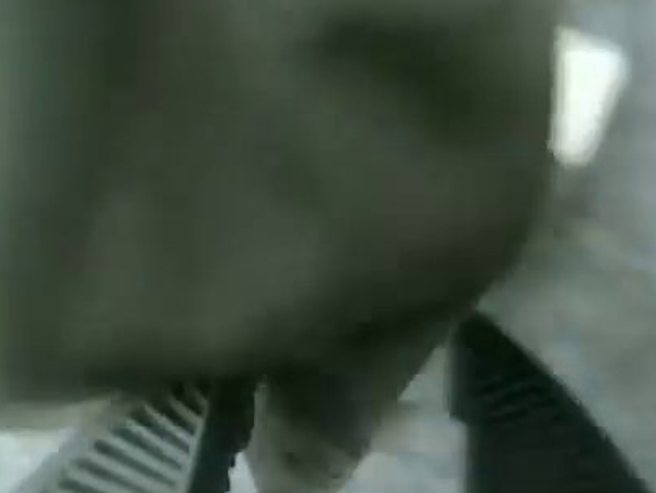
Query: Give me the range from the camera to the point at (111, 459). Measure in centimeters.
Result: 9.5
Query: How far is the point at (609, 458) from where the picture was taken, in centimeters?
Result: 9.5
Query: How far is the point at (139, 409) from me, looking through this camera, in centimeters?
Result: 10.5
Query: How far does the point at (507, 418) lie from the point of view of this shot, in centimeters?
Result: 10.3
